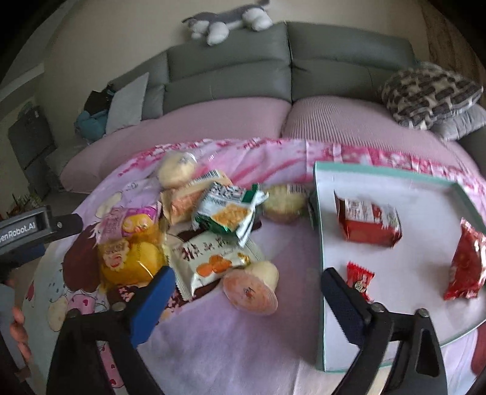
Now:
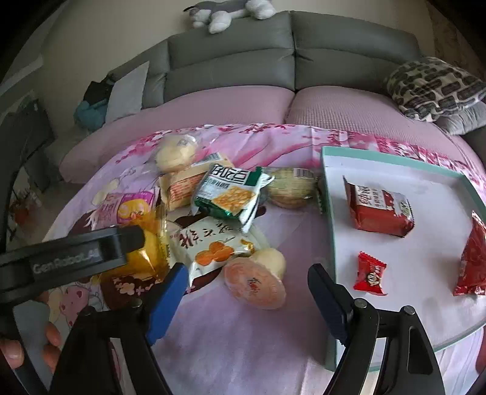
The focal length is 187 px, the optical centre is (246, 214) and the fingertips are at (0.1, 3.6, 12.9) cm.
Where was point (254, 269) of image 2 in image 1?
[249, 280]
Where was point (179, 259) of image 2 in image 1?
[182, 271]
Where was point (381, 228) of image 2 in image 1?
[368, 239]
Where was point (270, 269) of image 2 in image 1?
[263, 279]
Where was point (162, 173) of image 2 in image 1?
[163, 188]
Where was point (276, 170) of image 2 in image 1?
[271, 186]
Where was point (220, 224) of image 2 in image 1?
[219, 239]
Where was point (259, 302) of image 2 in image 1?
[254, 309]
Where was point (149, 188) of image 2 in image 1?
[152, 203]
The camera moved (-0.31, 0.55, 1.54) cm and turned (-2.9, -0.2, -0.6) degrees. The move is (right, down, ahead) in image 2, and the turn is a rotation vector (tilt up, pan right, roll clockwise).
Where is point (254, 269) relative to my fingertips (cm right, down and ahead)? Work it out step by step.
Same point in image 1: (249, 280)
Lens distortion: small
Corrected for the turn = (249, 280) rotated by (2.9, 0.2, 0.6) degrees = (249, 270)
Shift in x = 249 − 254 = -5 px, too small to triangulate
Depth ≈ 11.6 cm
Right of the camera = (x − centre x) × depth ÷ focal length = (254 − 246) × 11.6 ÷ 187 = 0.5 cm
Down from the camera = (y − centre y) × depth ÷ focal length = (269 − 214) × 11.6 ÷ 187 = 3.4 cm
From the fingertips = (right, down, depth) − fingertips = (0.5, 3.4, 11.6) − (0.1, 3.6, 12.9) = (0.4, -0.2, -1.3) cm
Between the fingers? yes
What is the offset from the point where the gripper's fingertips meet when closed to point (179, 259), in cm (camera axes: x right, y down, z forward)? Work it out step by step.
Same point in image 1: (182, 271)
Lens distortion: small
Corrected for the turn = (182, 271) rotated by (2.9, 0.2, 0.6) degrees = (183, 260)
Shift in x = 183 − 179 = 4 px, too small to triangulate
Depth ≈ 14.8 cm
Right of the camera ≈ -5.6 cm
Down from the camera ≈ 3.8 cm
From the fingertips = (right, down, depth) − fingertips = (-5.6, 3.8, 14.8) − (0.1, 3.6, 12.9) = (-5.7, 0.2, 1.9) cm
Between the fingers? no
